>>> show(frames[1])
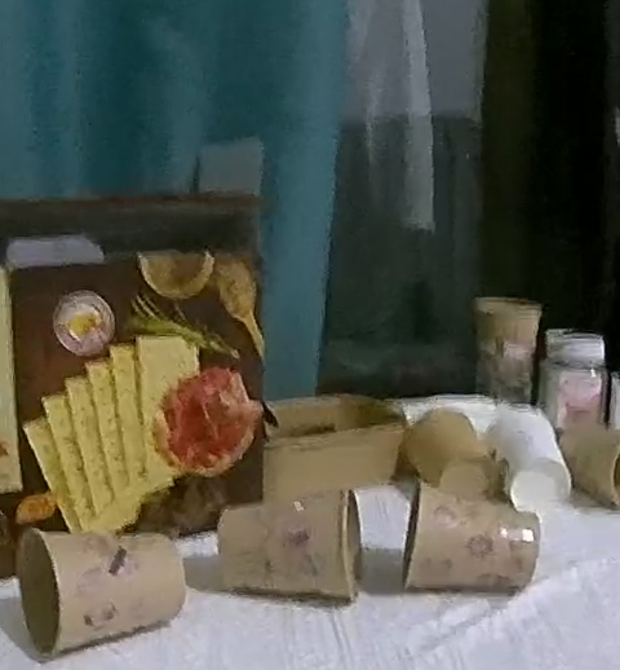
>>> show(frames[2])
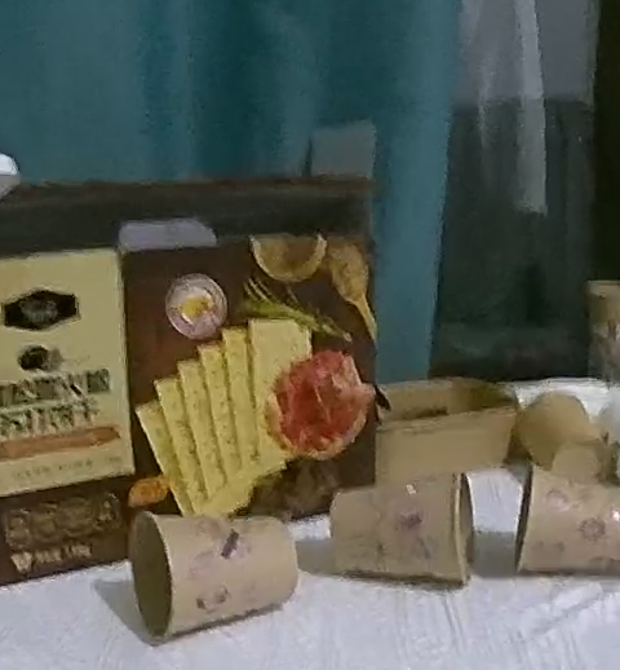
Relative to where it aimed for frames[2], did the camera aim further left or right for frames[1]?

right

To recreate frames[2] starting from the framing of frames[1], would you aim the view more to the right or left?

left

